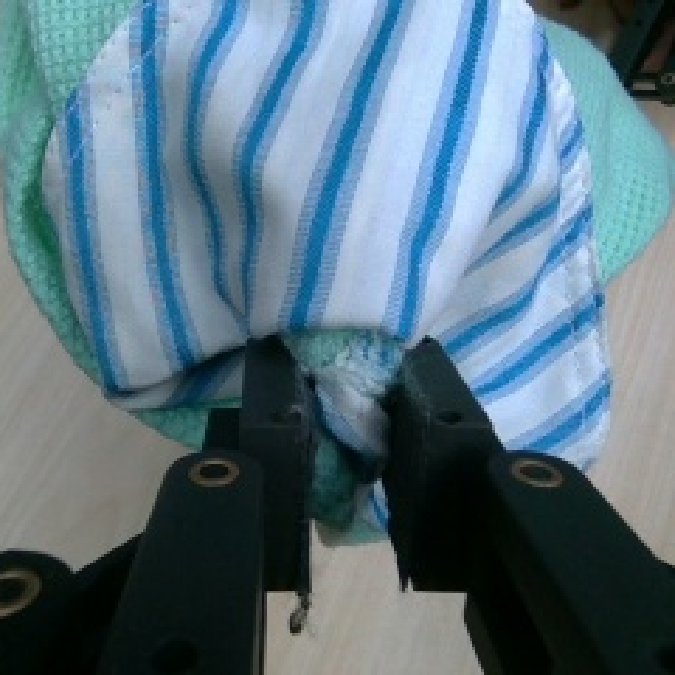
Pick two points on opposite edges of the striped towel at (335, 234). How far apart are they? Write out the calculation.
Actual span ≈ 8.5 cm
Opposite edges: (57, 234), (594, 234)
Span in pixels = 594 − 57 = 537 px
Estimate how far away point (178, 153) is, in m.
0.090
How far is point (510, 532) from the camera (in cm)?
6.3
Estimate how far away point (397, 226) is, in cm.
8.4
